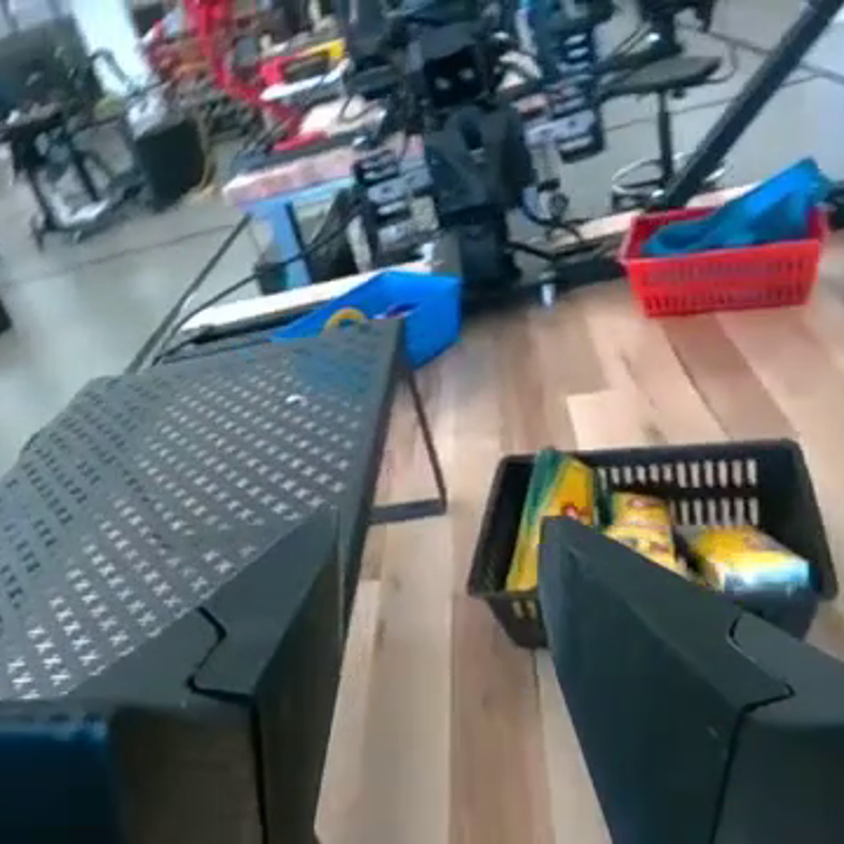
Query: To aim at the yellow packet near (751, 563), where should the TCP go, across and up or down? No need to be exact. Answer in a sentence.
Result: Pointing the fingers straight at the yellow packet near (751, 563) calls for a shift of 15 cm right and 11 cm down.
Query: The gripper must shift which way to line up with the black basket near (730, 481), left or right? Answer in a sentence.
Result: Relative to my fingers, the black basket is on my right.
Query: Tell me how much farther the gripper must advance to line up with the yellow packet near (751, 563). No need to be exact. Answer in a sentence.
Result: The forward distance from the fingertips along the gripper's axis to the yellow packet near (751, 563) is 19 cm.
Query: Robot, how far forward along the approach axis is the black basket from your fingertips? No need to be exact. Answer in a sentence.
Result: Looking down the gripper's axis, the fingertips are behind the black basket by 27 cm.
